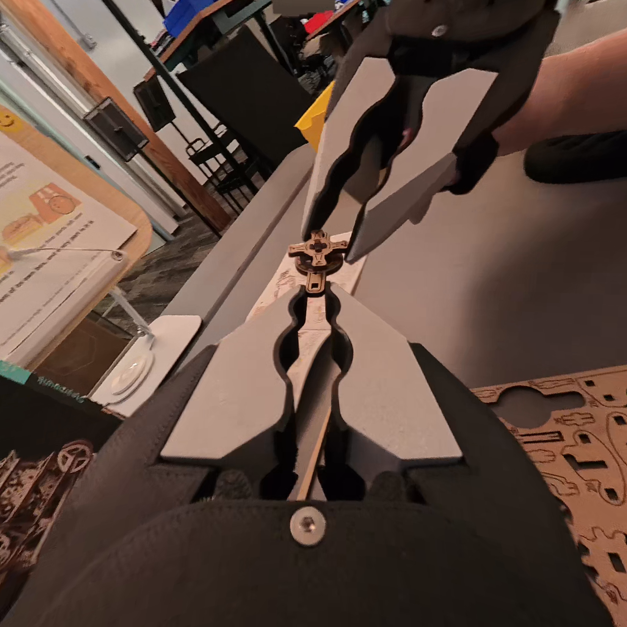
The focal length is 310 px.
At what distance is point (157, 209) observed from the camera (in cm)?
393.2

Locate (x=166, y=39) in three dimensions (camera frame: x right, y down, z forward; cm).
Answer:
(-94.5, -176.2, 197.6)

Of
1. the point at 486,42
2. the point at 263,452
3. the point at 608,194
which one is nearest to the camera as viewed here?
the point at 263,452

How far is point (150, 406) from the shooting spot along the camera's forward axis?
7.6 cm

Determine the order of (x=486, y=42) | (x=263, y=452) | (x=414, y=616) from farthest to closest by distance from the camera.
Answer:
(x=486, y=42) → (x=263, y=452) → (x=414, y=616)

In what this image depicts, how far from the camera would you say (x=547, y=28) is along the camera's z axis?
129 mm

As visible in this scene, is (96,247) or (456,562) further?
(96,247)

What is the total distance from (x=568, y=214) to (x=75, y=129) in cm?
456.3

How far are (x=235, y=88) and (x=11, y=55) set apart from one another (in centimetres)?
440.7

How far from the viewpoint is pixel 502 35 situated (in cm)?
13.2

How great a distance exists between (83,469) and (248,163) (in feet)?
8.328

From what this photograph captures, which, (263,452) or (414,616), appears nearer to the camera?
(414,616)

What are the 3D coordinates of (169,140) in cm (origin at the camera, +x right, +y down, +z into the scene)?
(-199.4, -239.0, 423.3)

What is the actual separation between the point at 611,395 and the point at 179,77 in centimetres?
103.7

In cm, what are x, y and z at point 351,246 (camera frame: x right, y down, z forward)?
(1.8, -3.2, 14.5)

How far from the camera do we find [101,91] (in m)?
2.320

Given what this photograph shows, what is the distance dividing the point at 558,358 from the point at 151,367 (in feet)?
1.500

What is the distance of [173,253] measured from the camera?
3.590m

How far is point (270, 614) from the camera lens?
0.136ft

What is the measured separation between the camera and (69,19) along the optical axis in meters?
3.742

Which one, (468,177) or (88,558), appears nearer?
(88,558)

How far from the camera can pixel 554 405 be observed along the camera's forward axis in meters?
0.165

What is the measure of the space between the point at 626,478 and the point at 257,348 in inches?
6.73
